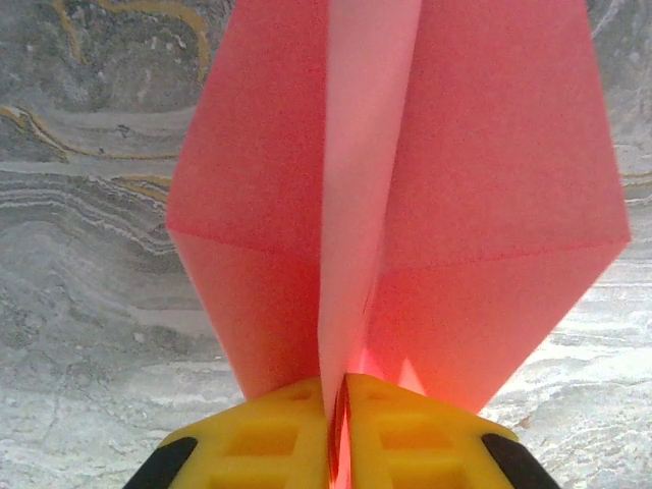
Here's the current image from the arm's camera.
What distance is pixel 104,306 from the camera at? about 97 millimeters
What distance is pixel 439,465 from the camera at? about 57 millimeters
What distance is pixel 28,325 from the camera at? about 96 millimeters
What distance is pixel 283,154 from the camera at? about 68 millimeters
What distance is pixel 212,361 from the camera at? about 105 millimeters
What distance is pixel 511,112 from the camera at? about 70 millimeters
